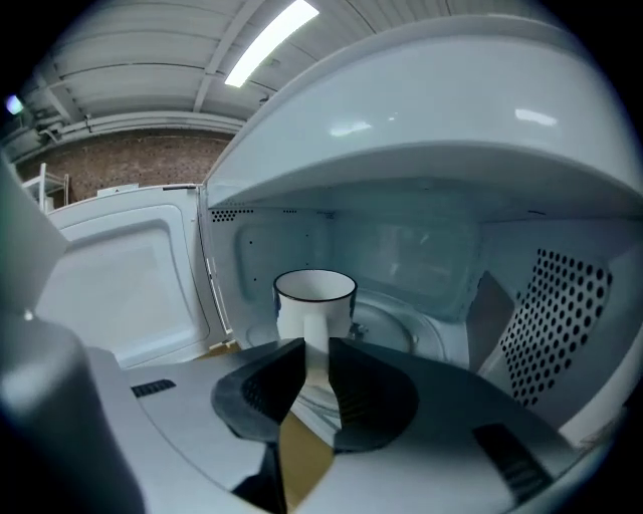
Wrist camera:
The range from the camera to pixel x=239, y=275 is 0.222 m.
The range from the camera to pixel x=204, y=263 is 0.191 m.
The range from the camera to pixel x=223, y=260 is 0.200 m.
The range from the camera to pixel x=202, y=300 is 0.199 m.
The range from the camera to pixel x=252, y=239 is 0.226 m.
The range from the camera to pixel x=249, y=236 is 0.221 m.
